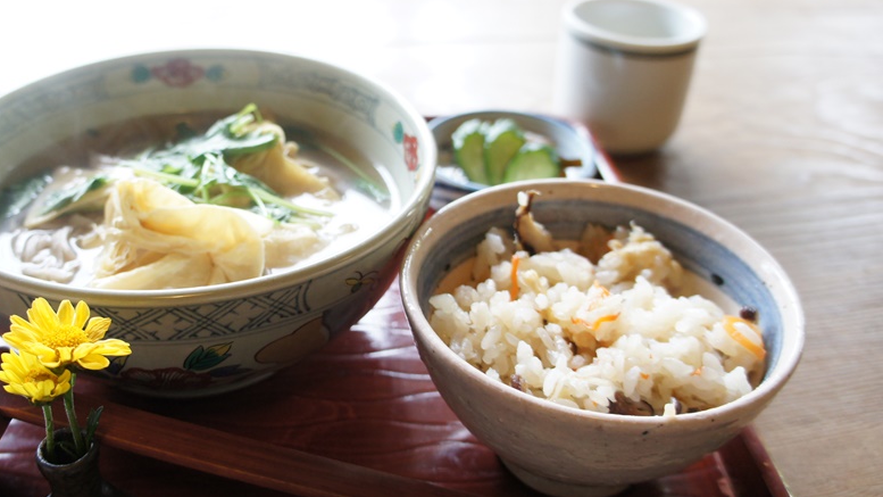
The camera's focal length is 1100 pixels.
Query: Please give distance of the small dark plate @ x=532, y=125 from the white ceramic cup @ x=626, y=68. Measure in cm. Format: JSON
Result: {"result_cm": 5.3}
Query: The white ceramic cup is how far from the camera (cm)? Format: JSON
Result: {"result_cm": 52.6}
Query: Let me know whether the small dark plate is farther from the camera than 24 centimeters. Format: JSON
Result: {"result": true}
